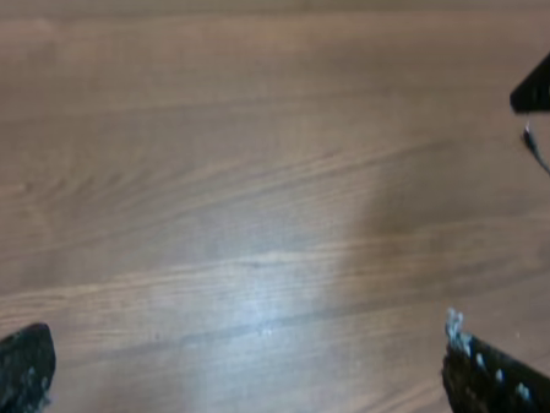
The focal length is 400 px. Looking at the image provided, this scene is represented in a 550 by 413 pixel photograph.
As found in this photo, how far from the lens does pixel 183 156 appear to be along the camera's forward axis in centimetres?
47.4

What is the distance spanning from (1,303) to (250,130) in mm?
331

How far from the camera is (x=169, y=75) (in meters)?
0.520

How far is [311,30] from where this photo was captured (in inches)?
23.80

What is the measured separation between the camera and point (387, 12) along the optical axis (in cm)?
65.4

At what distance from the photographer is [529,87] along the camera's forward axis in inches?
9.91

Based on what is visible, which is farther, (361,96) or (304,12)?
(304,12)

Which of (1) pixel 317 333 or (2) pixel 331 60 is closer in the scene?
(1) pixel 317 333

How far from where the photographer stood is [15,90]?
46.7 cm

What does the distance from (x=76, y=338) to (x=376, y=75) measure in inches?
20.25

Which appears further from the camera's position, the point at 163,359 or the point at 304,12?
the point at 304,12

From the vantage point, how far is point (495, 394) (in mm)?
79

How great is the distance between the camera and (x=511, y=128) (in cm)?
59.8

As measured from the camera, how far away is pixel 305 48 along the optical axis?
0.586 metres

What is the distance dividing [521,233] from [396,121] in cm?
21.5

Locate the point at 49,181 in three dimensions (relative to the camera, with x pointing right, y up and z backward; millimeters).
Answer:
(-250, 27, -429)

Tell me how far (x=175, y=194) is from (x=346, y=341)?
24.6 centimetres

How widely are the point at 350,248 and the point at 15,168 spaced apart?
1.277 feet

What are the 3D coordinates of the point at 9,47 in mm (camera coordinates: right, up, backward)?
(-341, 204, -491)

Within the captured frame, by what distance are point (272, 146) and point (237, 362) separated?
0.847ft

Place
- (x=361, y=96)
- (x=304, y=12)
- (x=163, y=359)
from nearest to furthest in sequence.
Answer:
(x=163, y=359), (x=361, y=96), (x=304, y=12)

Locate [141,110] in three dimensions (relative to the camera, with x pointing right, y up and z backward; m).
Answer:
(-0.167, 0.119, -0.489)

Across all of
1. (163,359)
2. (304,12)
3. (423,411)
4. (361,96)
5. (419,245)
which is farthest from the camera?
(304,12)
